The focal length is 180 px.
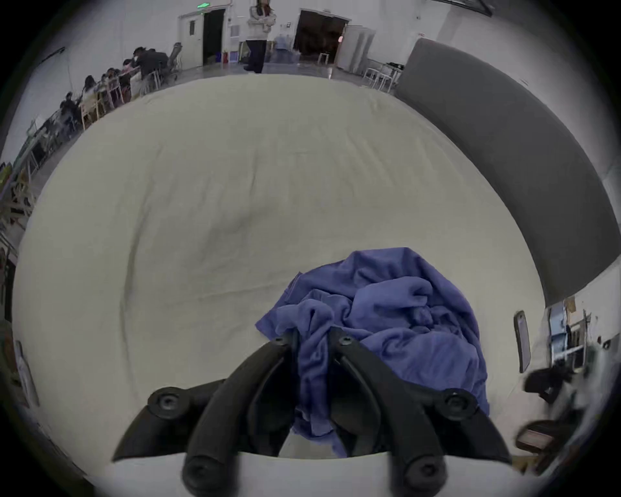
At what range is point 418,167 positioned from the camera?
14.64 inches

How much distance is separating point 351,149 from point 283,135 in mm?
141

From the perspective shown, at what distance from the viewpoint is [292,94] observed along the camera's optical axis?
1.578ft

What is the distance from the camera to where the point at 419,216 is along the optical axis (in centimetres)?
28.2

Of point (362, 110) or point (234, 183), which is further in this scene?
point (362, 110)

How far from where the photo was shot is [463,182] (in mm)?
415

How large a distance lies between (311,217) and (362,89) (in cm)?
100.1

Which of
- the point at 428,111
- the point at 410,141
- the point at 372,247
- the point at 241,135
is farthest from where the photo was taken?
the point at 428,111

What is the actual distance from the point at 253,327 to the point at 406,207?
0.291 m

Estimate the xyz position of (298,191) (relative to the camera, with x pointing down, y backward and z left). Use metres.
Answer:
(-0.083, -0.255, 0.018)

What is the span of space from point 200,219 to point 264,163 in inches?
5.45

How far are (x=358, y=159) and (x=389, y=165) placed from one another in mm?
73

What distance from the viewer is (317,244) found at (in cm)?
21.9

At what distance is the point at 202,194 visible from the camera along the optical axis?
0.736 feet

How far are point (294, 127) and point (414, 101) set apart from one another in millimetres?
972

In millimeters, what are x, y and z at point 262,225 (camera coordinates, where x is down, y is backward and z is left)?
(-29, -218, 59)

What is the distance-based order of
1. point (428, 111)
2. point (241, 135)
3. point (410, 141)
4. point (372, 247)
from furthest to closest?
point (428, 111), point (410, 141), point (241, 135), point (372, 247)

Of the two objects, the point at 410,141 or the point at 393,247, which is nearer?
the point at 393,247

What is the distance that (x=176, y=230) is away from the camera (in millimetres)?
193

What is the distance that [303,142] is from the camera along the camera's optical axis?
1.055 ft

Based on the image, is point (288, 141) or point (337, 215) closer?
point (337, 215)

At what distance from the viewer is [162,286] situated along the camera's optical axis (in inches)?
6.31

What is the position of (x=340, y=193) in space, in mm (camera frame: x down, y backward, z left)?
(-84, -268, -45)
